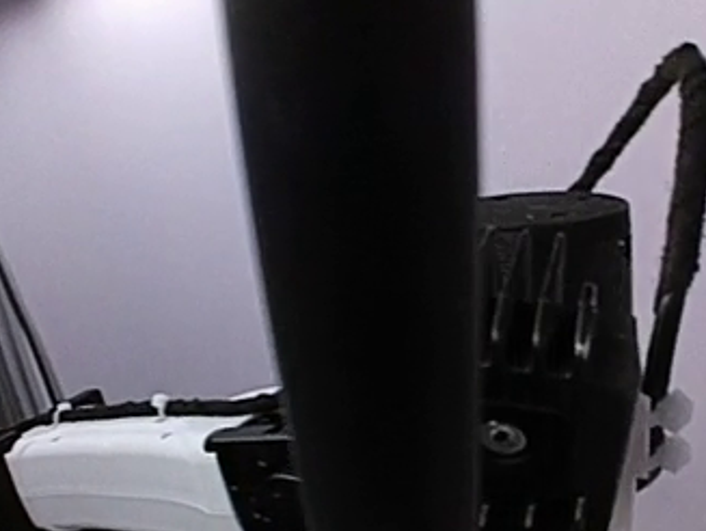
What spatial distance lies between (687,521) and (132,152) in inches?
20.63

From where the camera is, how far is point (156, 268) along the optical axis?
22.38 inches

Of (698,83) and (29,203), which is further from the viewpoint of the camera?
(29,203)

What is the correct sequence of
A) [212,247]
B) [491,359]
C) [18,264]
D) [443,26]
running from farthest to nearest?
[18,264], [212,247], [491,359], [443,26]

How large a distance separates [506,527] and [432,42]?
0.09 m

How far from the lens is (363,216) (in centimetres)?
3.8

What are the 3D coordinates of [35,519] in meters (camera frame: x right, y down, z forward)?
(-0.171, 0.130, 0.350)

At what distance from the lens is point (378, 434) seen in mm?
44

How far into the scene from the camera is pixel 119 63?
0.55m

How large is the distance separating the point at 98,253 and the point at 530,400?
53.8 cm

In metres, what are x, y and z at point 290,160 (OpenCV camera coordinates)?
(-0.003, -0.005, 0.038)

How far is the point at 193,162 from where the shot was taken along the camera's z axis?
546 millimetres

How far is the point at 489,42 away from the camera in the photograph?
1.594 ft

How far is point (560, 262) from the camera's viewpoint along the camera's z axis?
9.8cm

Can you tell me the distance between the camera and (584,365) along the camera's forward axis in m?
0.09

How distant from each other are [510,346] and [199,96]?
0.49m

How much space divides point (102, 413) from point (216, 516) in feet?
0.42

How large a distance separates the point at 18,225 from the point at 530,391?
0.59 metres

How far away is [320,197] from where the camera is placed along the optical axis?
3.8 cm

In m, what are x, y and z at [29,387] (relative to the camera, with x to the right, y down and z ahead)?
(-0.289, 0.103, 0.606)

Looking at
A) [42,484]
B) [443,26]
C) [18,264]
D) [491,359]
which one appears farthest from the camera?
[18,264]

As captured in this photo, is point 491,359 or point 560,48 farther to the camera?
point 560,48
